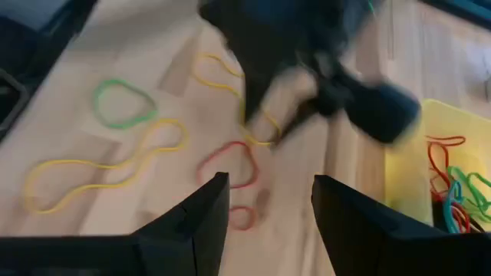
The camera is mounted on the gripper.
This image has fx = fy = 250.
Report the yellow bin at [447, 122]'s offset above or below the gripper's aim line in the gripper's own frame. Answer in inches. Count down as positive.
1.3
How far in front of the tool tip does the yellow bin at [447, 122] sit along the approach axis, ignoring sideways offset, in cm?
20.2
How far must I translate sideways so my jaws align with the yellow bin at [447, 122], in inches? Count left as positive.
-9.4
